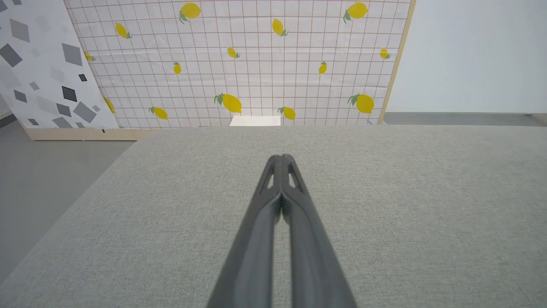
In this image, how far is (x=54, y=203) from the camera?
757mm

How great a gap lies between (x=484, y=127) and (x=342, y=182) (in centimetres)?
41.4

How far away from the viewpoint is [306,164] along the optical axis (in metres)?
0.32

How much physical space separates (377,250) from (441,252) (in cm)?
6.4

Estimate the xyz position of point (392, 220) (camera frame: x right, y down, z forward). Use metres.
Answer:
(0.138, 0.084, 0.234)

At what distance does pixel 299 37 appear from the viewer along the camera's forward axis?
78.1cm

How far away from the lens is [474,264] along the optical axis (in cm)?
19.2

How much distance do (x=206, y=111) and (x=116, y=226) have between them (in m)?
0.77

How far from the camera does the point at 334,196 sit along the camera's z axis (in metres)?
0.27

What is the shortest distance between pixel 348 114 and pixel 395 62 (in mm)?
272

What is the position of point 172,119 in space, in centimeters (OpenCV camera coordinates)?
(-47.5, -12.9, 99.0)

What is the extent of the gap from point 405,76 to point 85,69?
147.1cm

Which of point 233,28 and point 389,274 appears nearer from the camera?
point 389,274

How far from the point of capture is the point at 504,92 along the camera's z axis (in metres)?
1.05

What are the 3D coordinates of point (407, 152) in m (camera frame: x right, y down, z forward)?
(0.226, 0.009, 0.346)

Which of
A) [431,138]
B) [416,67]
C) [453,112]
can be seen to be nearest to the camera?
[431,138]

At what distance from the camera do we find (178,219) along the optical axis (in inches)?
9.85

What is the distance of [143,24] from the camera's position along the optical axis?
0.76m

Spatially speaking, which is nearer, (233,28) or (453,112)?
(233,28)

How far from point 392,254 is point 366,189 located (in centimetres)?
8.6

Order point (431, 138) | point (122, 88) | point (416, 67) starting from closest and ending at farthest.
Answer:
1. point (431, 138)
2. point (122, 88)
3. point (416, 67)

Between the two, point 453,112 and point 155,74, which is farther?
point 453,112

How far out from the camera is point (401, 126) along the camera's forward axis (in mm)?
440
